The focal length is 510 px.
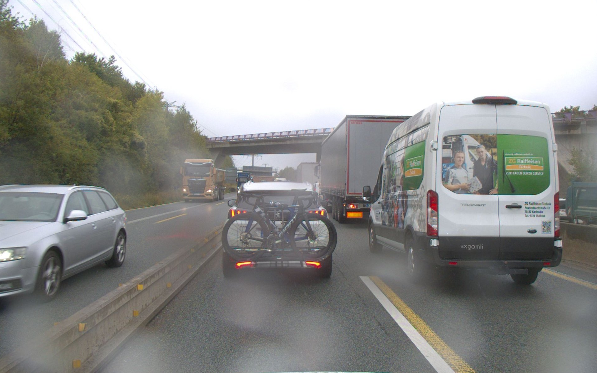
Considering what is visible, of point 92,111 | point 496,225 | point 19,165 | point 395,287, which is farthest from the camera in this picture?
point 92,111

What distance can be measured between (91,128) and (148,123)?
16.9 m

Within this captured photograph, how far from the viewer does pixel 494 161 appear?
715cm

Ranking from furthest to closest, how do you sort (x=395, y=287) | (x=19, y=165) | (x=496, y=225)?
(x=19, y=165) > (x=395, y=287) > (x=496, y=225)

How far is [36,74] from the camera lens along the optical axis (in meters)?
31.0

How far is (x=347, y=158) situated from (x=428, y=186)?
36.1 ft

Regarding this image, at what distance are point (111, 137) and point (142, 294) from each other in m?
36.5

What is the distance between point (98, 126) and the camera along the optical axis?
36.2 metres

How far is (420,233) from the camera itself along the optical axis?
7269 mm

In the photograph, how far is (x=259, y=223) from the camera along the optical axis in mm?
7561

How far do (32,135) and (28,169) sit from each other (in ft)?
5.38

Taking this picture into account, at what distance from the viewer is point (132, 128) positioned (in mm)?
44167

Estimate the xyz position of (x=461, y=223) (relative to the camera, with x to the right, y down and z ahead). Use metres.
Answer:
(2.27, 0.49, 7.03)

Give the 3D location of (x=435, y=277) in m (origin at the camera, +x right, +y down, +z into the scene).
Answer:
(2.05, 1.30, 7.60)

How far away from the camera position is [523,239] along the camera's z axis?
7.00m

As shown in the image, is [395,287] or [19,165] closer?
[395,287]

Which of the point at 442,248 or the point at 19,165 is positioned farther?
the point at 19,165

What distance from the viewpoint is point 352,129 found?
59.9 feet

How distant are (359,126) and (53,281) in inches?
502

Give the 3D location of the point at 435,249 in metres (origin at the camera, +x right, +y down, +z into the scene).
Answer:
(1.92, 0.84, 7.09)

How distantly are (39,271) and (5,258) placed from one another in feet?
1.51

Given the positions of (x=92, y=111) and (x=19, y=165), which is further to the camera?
(x=92, y=111)

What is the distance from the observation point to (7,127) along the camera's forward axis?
23942mm
